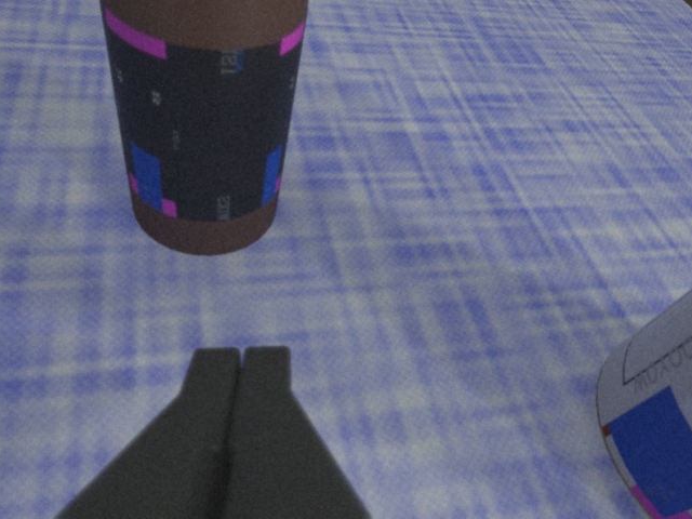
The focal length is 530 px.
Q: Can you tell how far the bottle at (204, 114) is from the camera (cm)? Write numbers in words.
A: Eleven centimetres.
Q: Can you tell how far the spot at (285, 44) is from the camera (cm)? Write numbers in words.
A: Eleven centimetres.
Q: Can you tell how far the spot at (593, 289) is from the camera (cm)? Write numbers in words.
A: Seventeen centimetres.
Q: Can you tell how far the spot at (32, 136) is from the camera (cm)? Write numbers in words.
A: Sixteen centimetres.
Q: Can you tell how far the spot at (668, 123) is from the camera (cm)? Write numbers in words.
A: Twenty-five centimetres.
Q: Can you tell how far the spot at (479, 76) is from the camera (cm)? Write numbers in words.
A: Twenty-four centimetres.
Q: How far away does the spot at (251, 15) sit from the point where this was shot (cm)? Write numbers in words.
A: Ten centimetres.
